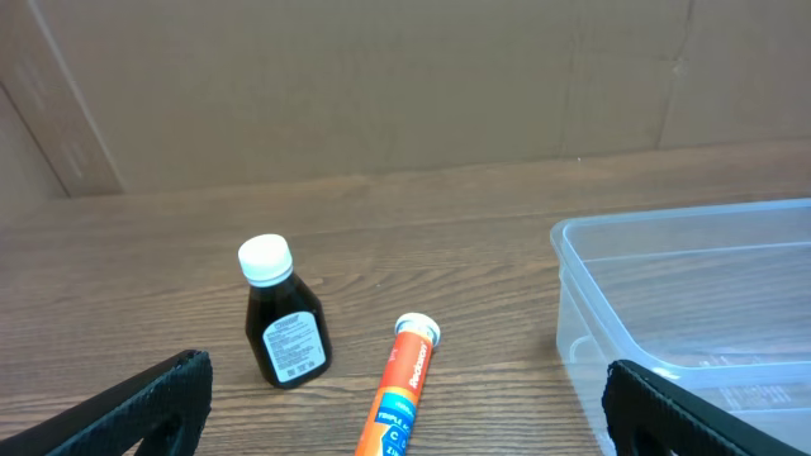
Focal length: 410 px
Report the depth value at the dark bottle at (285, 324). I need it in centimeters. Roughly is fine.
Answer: 27 cm.
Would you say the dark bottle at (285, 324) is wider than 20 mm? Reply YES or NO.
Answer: YES.
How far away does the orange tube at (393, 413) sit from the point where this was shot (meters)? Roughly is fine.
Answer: 0.24 m.
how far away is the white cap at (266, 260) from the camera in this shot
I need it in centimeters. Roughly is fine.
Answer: 25 cm.
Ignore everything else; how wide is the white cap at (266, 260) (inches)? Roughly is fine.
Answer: 1 in.
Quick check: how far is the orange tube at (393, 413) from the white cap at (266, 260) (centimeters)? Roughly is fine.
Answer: 12 cm.
